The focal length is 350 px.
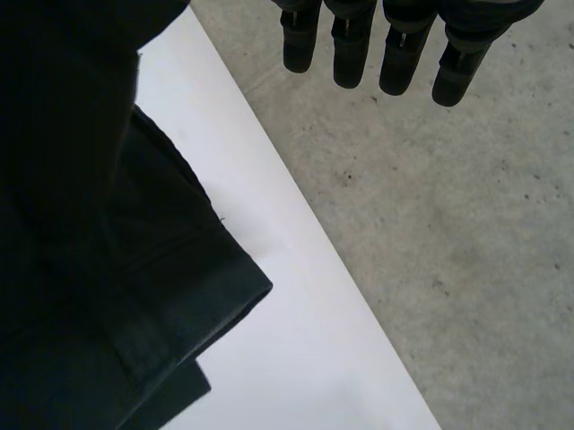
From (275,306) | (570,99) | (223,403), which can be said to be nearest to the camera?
(223,403)

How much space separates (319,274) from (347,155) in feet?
0.65

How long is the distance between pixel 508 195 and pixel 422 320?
21.3cm

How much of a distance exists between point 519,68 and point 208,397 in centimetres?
51.4

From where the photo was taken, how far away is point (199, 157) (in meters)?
0.33

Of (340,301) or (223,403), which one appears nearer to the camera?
(223,403)

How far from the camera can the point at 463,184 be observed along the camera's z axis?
1.590ft

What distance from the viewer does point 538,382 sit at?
0.48m

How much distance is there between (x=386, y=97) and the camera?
50.9 cm

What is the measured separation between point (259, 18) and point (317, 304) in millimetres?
452

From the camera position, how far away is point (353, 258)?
55.0cm

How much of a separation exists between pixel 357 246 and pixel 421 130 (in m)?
0.19

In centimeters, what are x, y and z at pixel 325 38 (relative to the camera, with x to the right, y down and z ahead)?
(6.2, -26.2, 52.9)

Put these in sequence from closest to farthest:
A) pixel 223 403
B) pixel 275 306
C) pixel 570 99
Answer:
pixel 223 403 < pixel 275 306 < pixel 570 99

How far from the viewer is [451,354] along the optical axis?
0.51 m

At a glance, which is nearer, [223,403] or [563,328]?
[223,403]

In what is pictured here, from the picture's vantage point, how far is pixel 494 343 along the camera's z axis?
0.49 metres

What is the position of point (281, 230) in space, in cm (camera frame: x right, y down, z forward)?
(-0.3, 2.1, 40.7)

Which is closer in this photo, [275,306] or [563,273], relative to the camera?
[275,306]

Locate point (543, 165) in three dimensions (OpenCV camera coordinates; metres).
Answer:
(0.333, -0.060, 0.450)

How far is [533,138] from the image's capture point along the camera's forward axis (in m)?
0.45

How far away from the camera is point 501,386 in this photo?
0.49 meters

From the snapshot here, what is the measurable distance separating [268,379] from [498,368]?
1.354 ft
